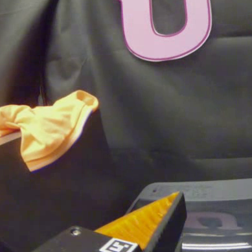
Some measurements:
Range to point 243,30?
45.0cm.
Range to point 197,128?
60.0cm.
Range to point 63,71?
71.8cm.
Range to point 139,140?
70.5cm.
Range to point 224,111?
54.6cm.
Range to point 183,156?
66.0cm.
